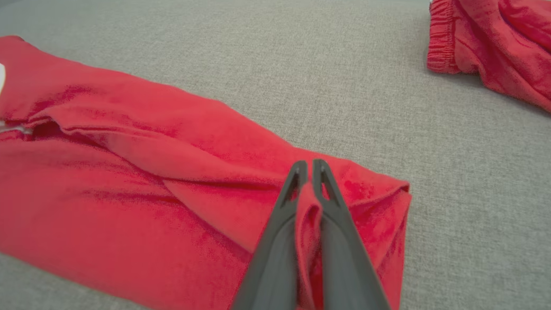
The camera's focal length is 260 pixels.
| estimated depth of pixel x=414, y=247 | 5.0 inches |
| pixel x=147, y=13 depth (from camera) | 12.6 inches |
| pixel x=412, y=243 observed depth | 5.0 inches |
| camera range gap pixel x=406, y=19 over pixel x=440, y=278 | 5.7 inches |
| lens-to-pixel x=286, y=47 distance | 9.5 inches |
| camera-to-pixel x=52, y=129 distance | 7.3 inches |
